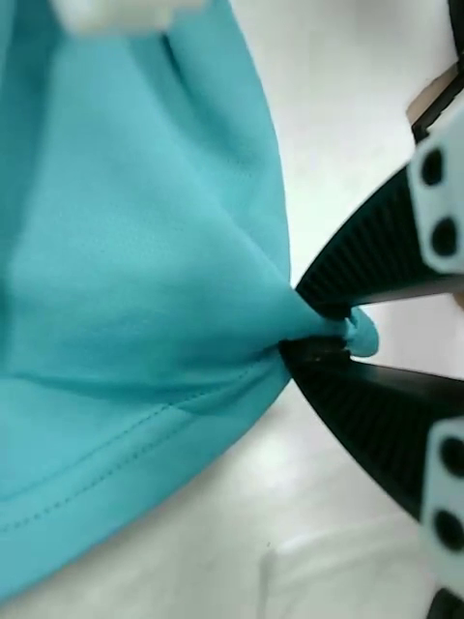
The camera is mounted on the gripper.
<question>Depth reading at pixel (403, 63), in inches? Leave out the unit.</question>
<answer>7.9</answer>
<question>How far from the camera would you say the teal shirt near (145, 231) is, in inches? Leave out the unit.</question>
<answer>4.9</answer>
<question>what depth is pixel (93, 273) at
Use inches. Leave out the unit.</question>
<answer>4.6</answer>
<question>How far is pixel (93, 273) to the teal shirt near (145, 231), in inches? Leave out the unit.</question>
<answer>0.7</answer>
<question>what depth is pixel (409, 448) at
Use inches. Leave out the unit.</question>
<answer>3.2</answer>
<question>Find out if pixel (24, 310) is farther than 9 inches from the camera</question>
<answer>No.</answer>
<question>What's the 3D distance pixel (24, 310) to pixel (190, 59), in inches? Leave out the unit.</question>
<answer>3.7</answer>
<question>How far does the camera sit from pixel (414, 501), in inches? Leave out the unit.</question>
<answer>3.1</answer>
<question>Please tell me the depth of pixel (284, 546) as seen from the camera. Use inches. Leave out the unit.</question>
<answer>5.9</answer>
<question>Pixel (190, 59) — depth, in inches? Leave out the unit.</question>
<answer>5.5</answer>
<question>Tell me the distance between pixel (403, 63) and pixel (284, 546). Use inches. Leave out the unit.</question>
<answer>8.3</answer>
